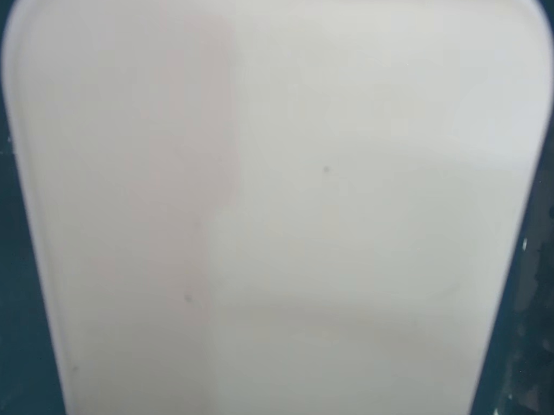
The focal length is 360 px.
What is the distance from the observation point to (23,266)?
0.398ft

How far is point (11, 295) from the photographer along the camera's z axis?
122 millimetres

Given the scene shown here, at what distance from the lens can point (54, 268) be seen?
62 millimetres

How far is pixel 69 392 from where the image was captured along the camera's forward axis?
0.067 metres

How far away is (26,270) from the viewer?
122mm

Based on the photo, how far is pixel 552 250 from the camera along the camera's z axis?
0.129 metres

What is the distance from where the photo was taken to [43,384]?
0.412 ft

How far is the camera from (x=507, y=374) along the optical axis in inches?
5.24

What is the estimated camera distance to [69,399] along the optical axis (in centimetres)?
6.7
